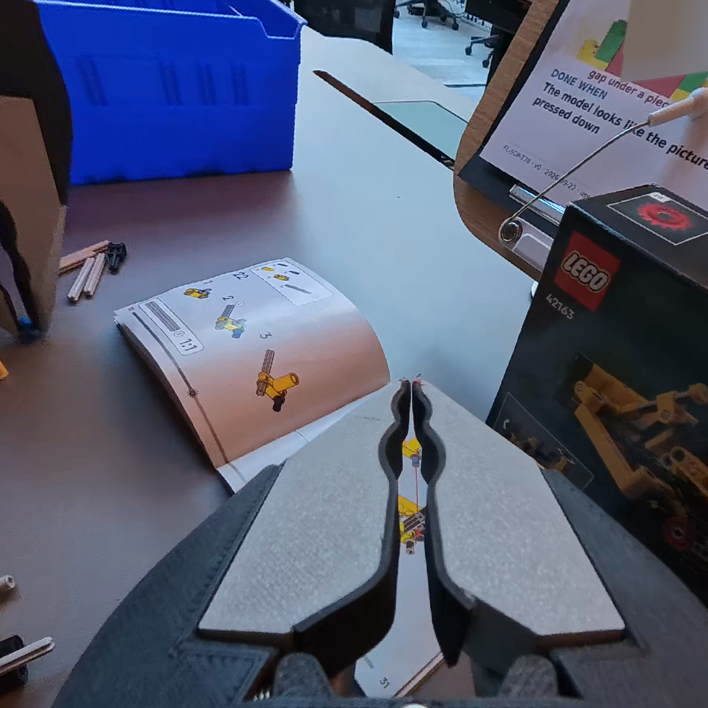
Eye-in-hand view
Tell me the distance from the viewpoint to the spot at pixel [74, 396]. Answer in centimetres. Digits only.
23.0
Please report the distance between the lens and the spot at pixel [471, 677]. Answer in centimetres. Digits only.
14.0
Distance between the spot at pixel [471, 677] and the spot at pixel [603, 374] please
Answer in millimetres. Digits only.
118
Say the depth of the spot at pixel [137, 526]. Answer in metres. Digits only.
0.181
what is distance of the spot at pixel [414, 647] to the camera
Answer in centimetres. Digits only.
14.6
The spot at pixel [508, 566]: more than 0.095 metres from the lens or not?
No
